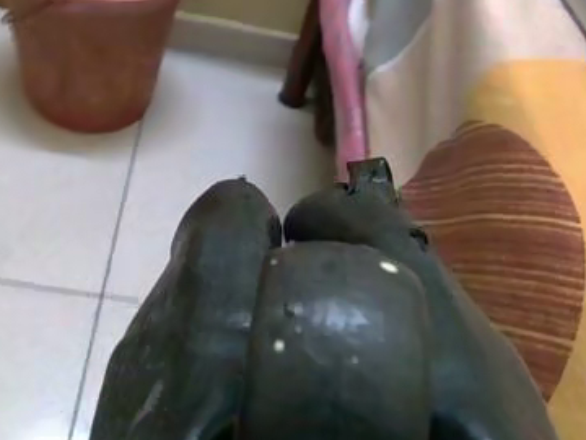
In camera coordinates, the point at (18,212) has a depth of nine hundred seventy-one millimetres.
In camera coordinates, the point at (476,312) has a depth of seventy-six millimetres.
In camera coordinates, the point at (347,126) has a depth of seven hundred fifty-three millimetres.
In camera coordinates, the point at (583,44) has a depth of five hundred twenty-two millimetres.
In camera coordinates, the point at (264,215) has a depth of eighty-two millimetres.
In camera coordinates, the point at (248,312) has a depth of sixty-eight millimetres.
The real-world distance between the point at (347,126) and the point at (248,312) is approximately six hundred ninety-eight millimetres.
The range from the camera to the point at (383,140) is six hundred ninety millimetres.
